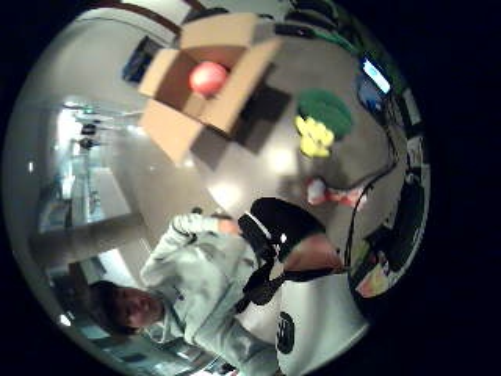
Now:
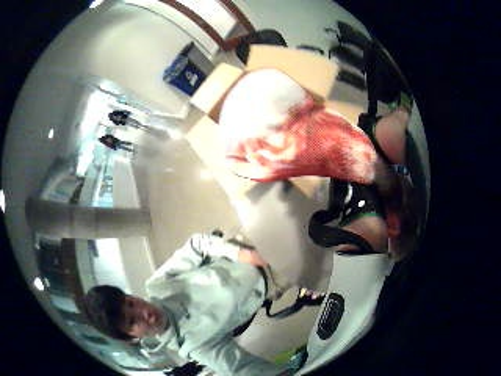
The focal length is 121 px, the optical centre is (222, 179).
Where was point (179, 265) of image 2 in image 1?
[166, 249]
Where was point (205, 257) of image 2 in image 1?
[193, 238]
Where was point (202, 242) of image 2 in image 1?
[183, 221]
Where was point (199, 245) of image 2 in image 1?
[180, 224]
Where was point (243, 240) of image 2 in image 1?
[222, 212]
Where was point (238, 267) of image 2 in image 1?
[224, 240]
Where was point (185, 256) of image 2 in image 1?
[169, 238]
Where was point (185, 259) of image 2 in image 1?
[170, 241]
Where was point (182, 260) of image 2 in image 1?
[168, 244]
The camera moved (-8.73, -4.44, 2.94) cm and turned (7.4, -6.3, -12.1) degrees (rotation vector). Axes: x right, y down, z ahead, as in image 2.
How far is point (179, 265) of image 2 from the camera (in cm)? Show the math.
Match in image 1: (166, 249)
Lens distortion: too large to triangulate
Depth by eye ≈ 48.5 cm
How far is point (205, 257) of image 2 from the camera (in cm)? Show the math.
Match in image 1: (193, 238)
Lens distortion: too large to triangulate
Depth by eye ≈ 57.5 cm
